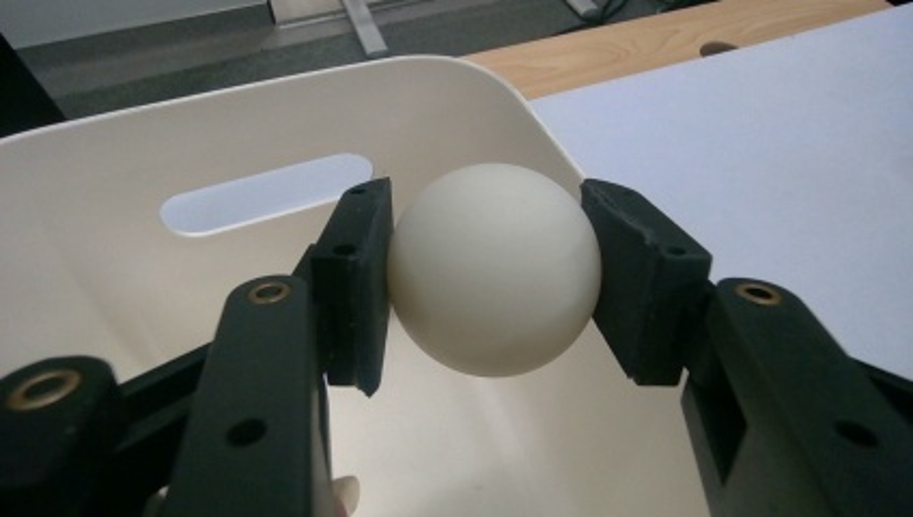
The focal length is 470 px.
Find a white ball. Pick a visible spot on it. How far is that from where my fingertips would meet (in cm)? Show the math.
Where the fingertips would meet: at (476, 238), depth: about 10.8 cm
White ball: at (492, 261), depth: about 9.2 cm
Ahead = object depth - fingertip depth = 9.2 - 10.8 = -1.6 cm
Right of the fingertips: about 0.2 cm
Down from the fingertips: about 0.5 cm
Total distance = sqrt(ahead^2 + right^2 + down^2) = sqrt((-1.6)^2 + 0.2^2 + 0.5^2) = 1.7 cm
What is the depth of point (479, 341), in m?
0.094
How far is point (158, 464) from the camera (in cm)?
6.6
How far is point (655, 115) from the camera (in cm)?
37.6
